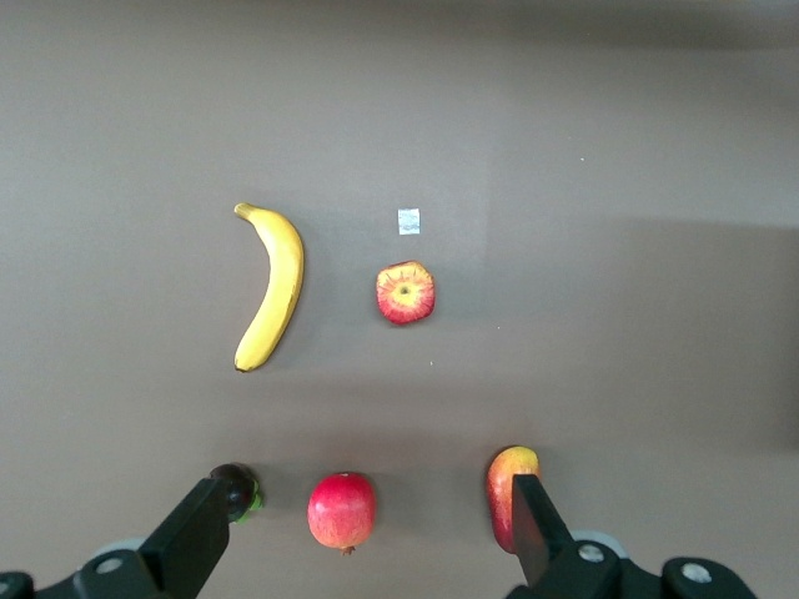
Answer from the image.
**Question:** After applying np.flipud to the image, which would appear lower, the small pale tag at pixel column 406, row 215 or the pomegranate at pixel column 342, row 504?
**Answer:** the small pale tag

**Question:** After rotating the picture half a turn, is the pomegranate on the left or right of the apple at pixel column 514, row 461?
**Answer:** right

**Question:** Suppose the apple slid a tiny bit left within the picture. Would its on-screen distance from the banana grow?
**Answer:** no

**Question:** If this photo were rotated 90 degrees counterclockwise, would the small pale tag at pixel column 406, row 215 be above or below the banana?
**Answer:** above

